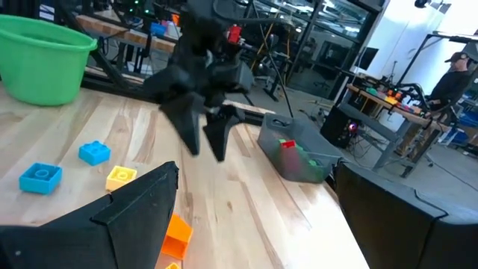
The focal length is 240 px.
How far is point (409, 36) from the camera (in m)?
4.687
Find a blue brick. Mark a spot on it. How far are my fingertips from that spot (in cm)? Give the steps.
Where the fingertips would meet: at (261, 173), depth: about 10.9 cm
Blue brick: at (40, 178), depth: about 29.7 cm
Ahead = object depth - fingertip depth = 29.7 - 10.9 = 18.8 cm
Right of the fingertips: about -25.4 cm
Down from the fingertips: about 3.9 cm
Straight-line distance = sqrt(ahead^2 + right^2 + down^2) = sqrt(18.8^2 + (-25.4)^2 + 3.9^2) = 31.8 cm
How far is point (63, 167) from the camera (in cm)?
35.1
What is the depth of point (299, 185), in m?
0.532
